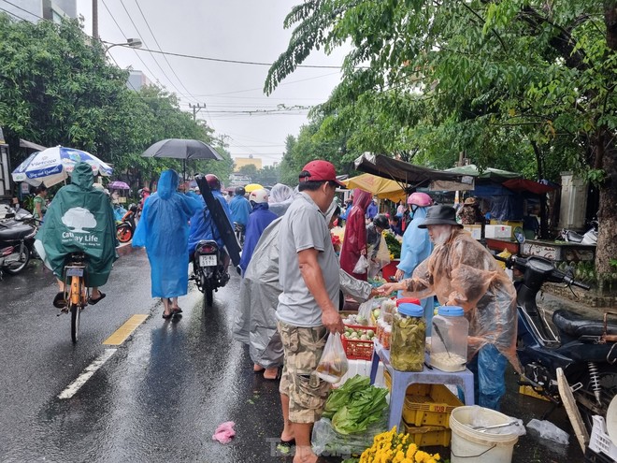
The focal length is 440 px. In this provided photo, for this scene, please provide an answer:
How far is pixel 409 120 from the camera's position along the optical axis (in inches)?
308

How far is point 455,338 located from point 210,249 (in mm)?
4329

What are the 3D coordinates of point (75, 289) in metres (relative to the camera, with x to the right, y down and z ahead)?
(-2.63, 0.65, 5.01)

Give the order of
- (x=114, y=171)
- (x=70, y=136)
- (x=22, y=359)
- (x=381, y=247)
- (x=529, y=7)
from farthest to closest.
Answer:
(x=114, y=171) → (x=70, y=136) → (x=381, y=247) → (x=529, y=7) → (x=22, y=359)

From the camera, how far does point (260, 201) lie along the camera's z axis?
6051 millimetres

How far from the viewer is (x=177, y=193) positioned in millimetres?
6191

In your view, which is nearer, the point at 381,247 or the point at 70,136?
the point at 381,247

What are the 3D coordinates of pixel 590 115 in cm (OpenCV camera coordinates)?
(390, -160, 614)

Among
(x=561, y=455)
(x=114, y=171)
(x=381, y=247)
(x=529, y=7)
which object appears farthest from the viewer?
(x=114, y=171)

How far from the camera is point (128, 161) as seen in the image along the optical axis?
18.9 m

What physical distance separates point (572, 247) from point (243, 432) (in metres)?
7.88

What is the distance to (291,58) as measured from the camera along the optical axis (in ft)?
25.7

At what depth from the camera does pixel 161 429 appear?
343 centimetres

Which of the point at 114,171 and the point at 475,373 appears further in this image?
the point at 114,171

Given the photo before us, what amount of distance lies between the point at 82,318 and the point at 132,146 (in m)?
14.2

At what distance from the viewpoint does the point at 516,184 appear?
11.6 metres

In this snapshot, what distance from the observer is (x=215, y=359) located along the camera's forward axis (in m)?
4.86

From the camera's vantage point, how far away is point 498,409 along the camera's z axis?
3.81 meters

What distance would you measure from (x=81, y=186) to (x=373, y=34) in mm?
3833

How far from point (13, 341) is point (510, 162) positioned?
16.4 metres

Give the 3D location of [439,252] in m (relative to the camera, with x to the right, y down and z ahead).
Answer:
(1.11, 0.17, 3.76)

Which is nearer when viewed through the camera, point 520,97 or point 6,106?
point 520,97

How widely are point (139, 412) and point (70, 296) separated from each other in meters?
2.04
